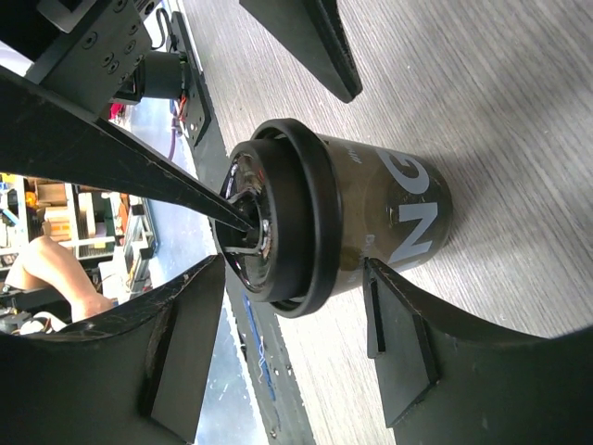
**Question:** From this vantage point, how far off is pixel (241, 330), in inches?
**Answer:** ~17.8in

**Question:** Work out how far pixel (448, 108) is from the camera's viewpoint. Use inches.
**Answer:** ~7.6in

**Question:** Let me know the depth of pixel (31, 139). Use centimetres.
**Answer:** ~8.3cm

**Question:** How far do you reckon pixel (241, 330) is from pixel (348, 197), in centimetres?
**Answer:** ~35.8cm

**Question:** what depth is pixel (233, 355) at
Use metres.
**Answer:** ~0.485m

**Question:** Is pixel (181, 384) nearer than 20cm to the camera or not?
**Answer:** yes

